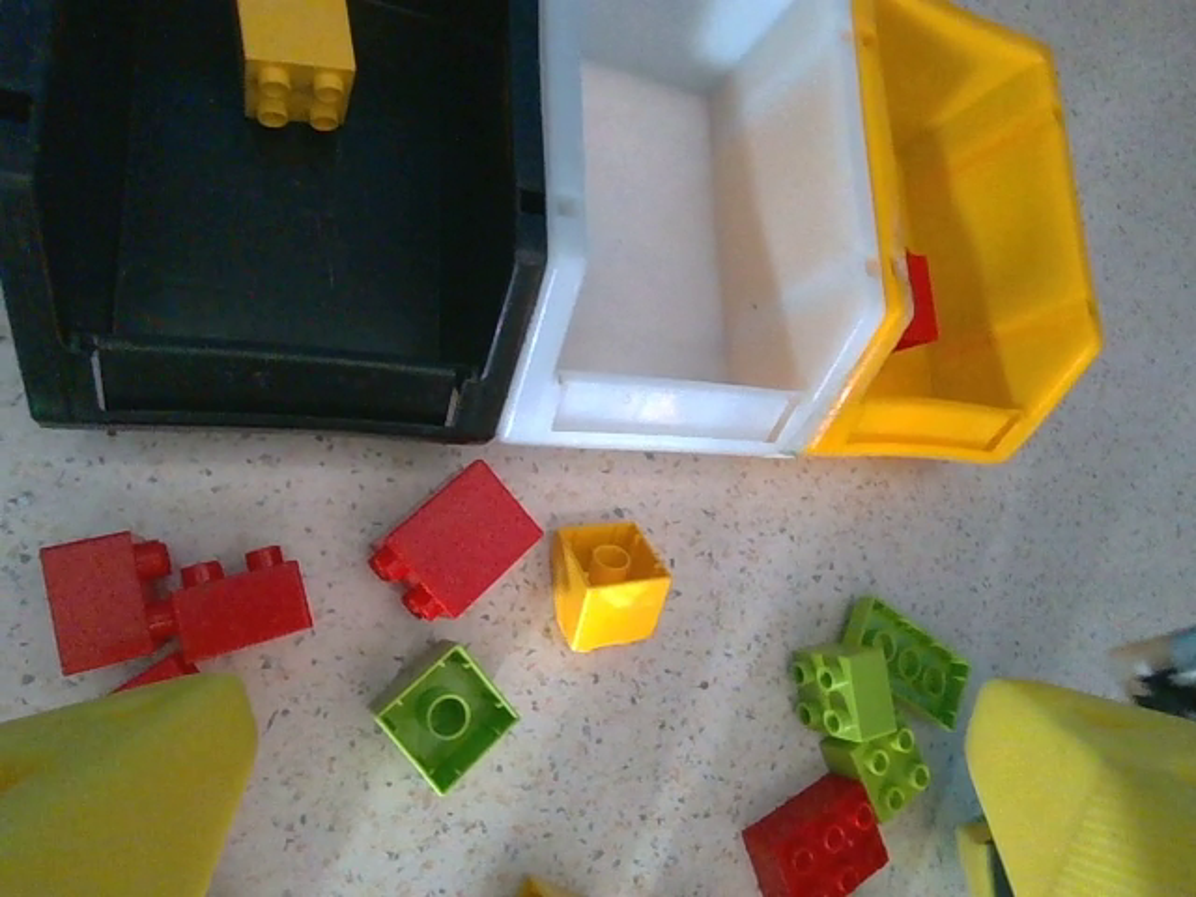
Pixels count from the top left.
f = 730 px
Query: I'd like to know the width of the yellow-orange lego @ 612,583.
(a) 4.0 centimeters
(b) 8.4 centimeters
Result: (a) 4.0 centimeters
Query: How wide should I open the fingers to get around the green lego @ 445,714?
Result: 3.2 centimeters.
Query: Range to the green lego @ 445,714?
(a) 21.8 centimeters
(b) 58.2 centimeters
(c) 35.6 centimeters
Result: (a) 21.8 centimeters
